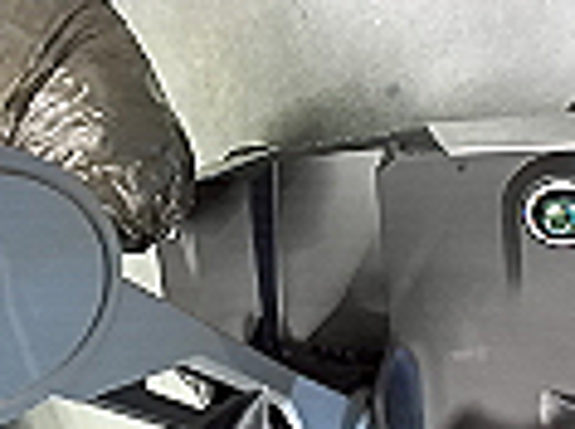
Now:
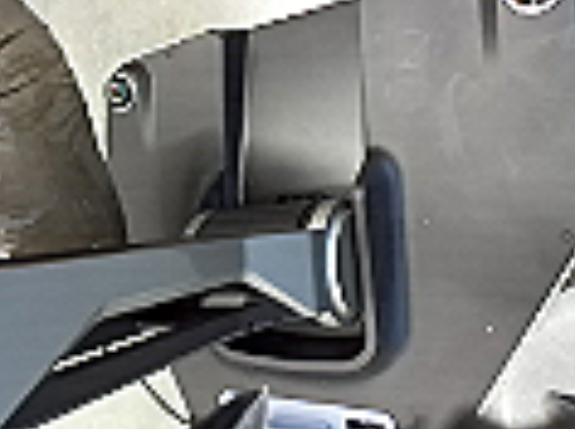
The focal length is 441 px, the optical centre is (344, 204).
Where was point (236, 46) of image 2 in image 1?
[262, 185]
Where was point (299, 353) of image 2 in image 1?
out of view
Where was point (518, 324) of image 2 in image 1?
out of view
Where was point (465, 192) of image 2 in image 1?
[486, 408]
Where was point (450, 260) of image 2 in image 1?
out of view
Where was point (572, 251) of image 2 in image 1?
out of view
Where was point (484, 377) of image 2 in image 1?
out of view
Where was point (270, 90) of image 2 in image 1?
[298, 230]
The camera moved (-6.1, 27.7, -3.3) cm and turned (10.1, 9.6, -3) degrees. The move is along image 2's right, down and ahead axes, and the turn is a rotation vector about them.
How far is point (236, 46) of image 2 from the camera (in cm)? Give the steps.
Same point in image 1: (262, 185)
Lens distortion: small
Corrected for the turn = (262, 185) rotated by (-10.1, -9.6, 3) degrees = (180, 258)
Parallax in y = 258 - 46 = 212 px
Pixels from centre = 258 - 204 = 54 px
Depth = (focal length · move down - pixels from centre · move ahead) / parallax = (441 · 27.7 - 54 · (-3.3)) / 212 = (12215.7 - (-178.2)) / 212 = 12393.9 / 212 = 58.5 cm
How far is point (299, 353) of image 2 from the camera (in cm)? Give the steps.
Same point in image 1: out of view, so can't triangulate
Estimated depth ≈ 46.6 cm
